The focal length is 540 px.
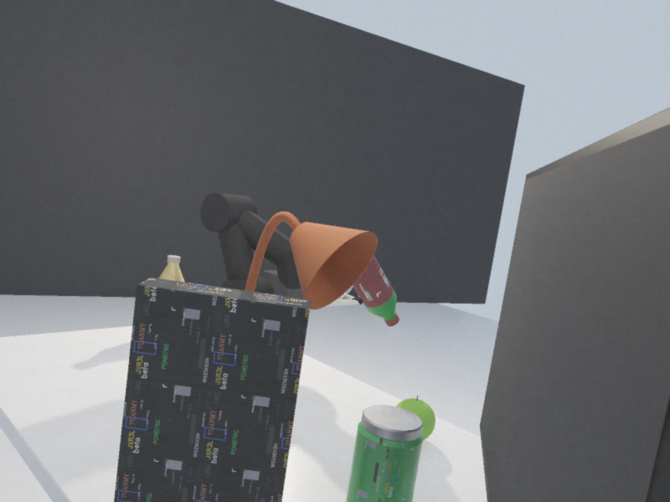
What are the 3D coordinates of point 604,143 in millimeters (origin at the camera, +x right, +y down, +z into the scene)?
(171, -68, 343)

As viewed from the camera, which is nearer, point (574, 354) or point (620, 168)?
point (620, 168)

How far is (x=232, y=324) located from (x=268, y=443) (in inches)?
5.87

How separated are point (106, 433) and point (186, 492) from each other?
27.3 cm

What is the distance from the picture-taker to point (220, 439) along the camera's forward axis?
0.634 m

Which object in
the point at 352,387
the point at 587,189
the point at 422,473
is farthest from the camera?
the point at 352,387

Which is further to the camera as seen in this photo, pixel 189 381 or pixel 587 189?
pixel 189 381

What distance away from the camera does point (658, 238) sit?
22.4 centimetres

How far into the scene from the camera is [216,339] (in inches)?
24.39

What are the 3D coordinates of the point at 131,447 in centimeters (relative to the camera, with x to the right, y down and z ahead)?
(-23.8, 23.0, 63.3)

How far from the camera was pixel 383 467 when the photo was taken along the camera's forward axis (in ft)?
2.166

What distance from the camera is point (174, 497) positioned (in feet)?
2.104

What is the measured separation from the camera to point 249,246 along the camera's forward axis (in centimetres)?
128.2

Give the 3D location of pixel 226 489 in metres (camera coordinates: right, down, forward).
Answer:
(-0.128, 0.283, 0.641)

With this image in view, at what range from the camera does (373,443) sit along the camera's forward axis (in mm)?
663

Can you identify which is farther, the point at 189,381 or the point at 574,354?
the point at 189,381

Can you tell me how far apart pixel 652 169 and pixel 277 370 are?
1.534ft

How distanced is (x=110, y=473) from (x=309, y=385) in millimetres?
503

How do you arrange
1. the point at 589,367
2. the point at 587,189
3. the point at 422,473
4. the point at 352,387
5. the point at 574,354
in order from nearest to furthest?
the point at 589,367
the point at 574,354
the point at 587,189
the point at 422,473
the point at 352,387

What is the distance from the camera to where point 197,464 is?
2.090ft

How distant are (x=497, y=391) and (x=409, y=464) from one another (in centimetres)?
14.2

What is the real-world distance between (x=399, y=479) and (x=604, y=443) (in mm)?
461

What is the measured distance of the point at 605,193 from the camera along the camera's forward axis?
319 millimetres
